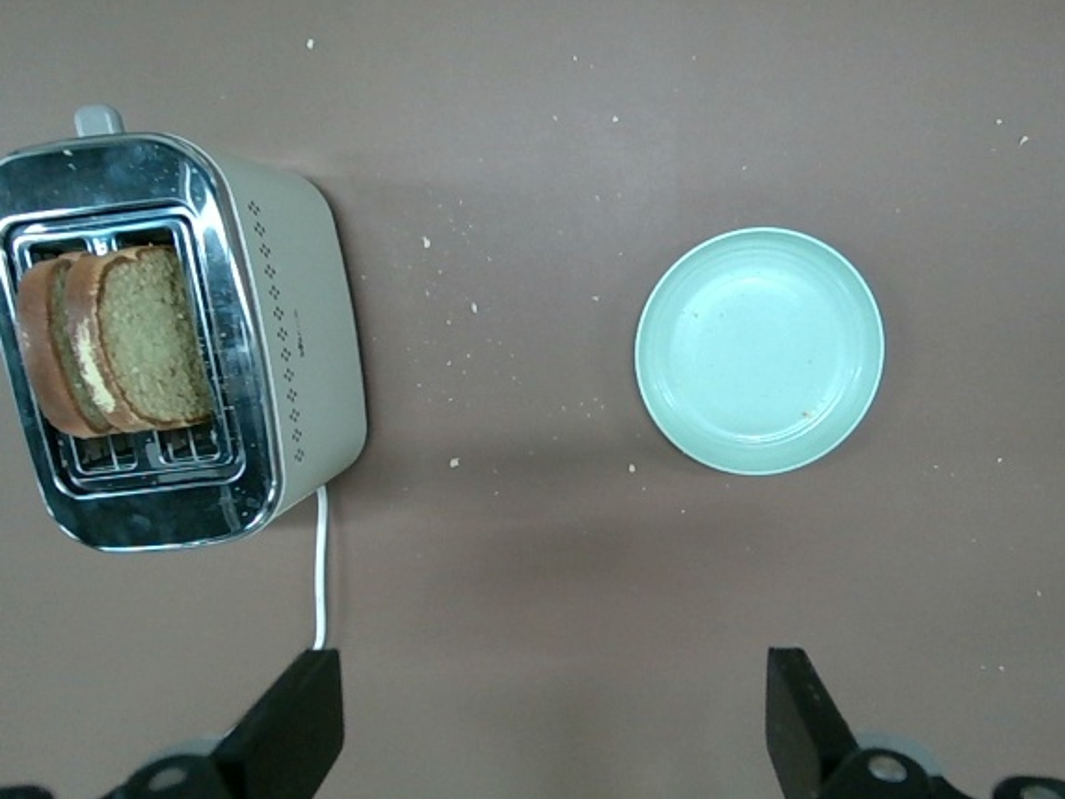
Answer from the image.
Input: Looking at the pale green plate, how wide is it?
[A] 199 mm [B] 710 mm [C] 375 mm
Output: [A] 199 mm
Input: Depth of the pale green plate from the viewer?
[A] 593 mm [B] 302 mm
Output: [A] 593 mm
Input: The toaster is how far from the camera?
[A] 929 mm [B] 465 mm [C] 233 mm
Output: [B] 465 mm
